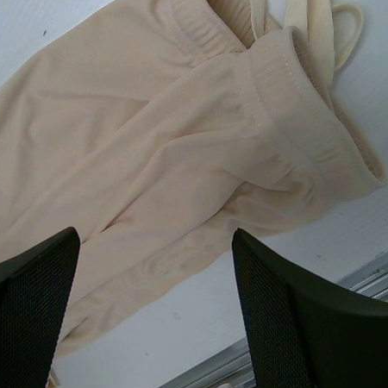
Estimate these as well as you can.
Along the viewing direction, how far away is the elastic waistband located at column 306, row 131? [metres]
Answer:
0.185 m
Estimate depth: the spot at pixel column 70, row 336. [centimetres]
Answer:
36.6 cm
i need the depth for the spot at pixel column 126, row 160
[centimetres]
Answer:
26.5 cm
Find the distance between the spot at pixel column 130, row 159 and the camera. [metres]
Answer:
0.264 m
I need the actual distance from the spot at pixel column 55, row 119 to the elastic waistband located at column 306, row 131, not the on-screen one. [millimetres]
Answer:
196 mm
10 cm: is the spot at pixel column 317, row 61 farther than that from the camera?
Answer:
yes
